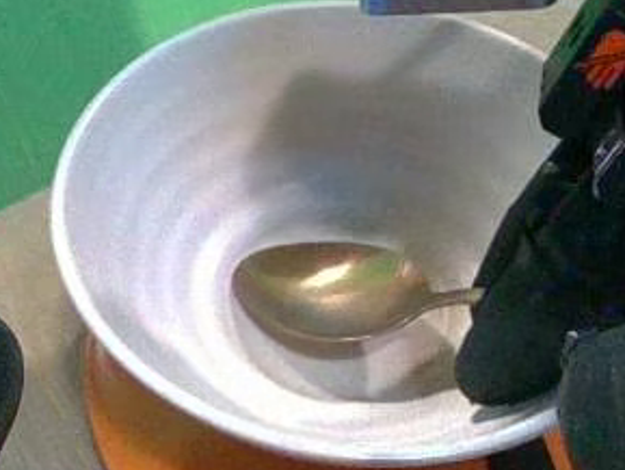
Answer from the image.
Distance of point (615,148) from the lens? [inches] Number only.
6.3
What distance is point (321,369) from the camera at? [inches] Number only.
10.4
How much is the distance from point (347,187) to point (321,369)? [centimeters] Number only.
6.8
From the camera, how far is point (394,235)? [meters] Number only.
0.295
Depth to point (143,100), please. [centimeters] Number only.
27.6
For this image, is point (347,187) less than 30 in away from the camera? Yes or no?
Yes.
